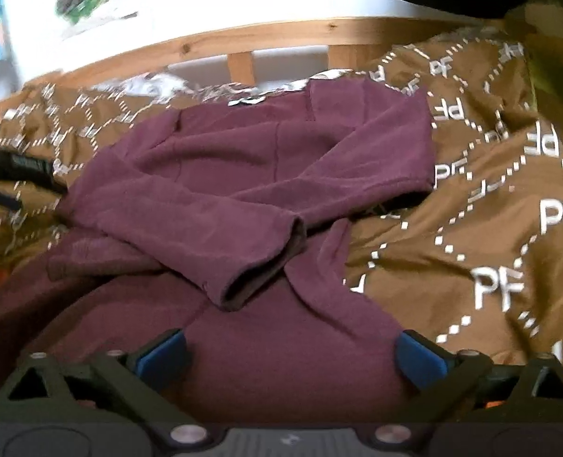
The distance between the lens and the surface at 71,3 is 24.0 inches.
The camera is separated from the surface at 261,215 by 9.7 inches.
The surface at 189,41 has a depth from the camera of 23.3 inches.
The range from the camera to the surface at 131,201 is 12.5 inches.
